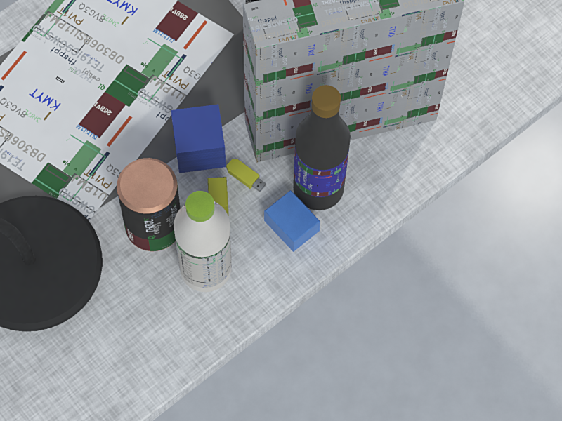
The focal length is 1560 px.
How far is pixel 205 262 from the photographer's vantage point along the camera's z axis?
5.560 ft

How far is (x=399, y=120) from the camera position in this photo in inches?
72.55

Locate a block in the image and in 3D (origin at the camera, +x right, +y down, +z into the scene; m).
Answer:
(218,191), at (-0.072, -0.022, 1.798)

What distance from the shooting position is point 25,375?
1.742 meters

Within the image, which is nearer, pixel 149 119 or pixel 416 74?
pixel 416 74

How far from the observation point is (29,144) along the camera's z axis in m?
1.850

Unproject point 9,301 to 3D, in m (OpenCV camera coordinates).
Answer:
(-0.305, 0.102, 1.755)

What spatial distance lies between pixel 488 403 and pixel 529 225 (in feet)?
1.000

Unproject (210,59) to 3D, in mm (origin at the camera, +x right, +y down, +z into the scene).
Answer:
(-86, -184, 1898)

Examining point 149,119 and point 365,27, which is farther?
point 149,119

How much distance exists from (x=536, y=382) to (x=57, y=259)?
91.8cm

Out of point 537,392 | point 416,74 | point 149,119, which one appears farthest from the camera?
point 537,392

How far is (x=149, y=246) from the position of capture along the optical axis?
5.849ft

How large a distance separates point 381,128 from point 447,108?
0.292 ft

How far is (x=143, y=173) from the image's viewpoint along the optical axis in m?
1.706

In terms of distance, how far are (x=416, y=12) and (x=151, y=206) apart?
35.3 cm

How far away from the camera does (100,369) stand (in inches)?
68.73

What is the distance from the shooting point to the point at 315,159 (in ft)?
5.566
